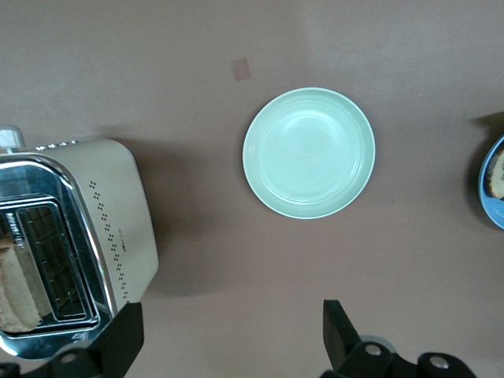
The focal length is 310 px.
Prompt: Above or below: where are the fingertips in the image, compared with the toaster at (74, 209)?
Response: Below.

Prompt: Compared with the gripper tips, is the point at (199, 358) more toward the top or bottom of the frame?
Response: Bottom.

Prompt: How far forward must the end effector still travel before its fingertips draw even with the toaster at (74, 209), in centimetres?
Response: 15.3 centimetres.

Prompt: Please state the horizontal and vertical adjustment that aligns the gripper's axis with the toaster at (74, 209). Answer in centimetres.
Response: Left by 17.7 centimetres and up by 3.2 centimetres.

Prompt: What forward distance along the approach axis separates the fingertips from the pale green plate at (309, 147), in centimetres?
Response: 31.9 centimetres.

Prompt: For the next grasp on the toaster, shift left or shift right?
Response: Left.

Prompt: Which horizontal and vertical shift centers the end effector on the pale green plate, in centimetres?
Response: Right by 9.4 centimetres and up by 10.4 centimetres.

